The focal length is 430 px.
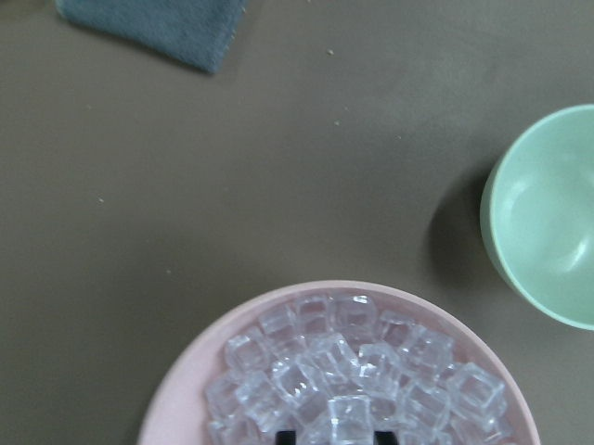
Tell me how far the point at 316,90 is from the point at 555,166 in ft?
0.573

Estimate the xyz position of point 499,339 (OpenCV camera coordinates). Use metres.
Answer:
(0.145, 0.085, 0.308)

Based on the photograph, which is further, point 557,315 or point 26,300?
point 26,300

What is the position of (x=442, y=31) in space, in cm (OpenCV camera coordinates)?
(10.7, -14.1, 31.8)

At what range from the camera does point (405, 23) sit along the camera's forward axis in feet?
1.045

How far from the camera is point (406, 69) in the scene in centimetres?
31.7

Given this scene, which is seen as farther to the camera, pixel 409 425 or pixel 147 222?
pixel 147 222

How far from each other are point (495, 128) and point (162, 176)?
0.805 feet

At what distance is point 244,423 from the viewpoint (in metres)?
0.252

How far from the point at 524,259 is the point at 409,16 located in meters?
0.196

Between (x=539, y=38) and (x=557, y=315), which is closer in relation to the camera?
(x=557, y=315)

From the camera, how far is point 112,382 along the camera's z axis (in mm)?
303

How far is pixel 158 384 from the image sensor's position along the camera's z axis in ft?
0.994

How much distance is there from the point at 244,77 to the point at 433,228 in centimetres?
17.7

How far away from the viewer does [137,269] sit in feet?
1.007

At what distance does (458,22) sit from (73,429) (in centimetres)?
40.5

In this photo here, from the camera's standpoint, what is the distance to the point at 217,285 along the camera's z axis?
307mm

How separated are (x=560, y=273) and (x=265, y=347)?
21.1cm

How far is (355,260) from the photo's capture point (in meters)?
0.309

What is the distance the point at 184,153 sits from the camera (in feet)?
1.021

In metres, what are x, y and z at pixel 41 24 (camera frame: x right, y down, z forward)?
(-0.189, -0.145, 0.314)
